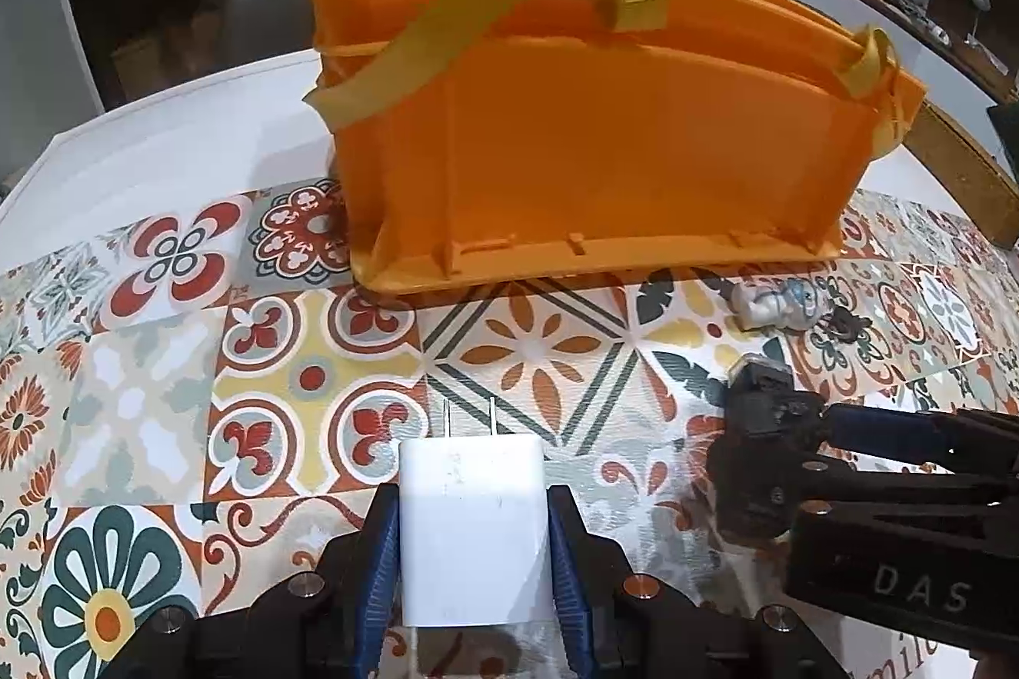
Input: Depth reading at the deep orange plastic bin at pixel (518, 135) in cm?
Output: 15.0 centimeters.
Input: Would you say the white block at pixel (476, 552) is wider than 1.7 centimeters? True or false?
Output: True.
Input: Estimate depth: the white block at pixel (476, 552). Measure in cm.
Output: 10.1 centimeters.
